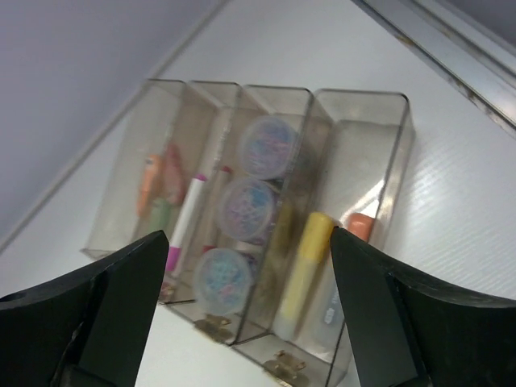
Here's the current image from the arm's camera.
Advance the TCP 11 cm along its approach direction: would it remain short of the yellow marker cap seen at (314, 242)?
No
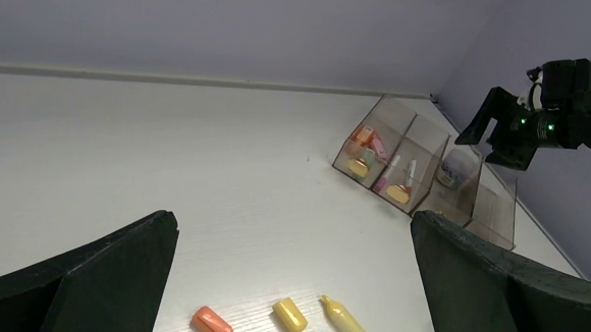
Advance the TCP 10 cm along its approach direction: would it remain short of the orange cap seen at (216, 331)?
No
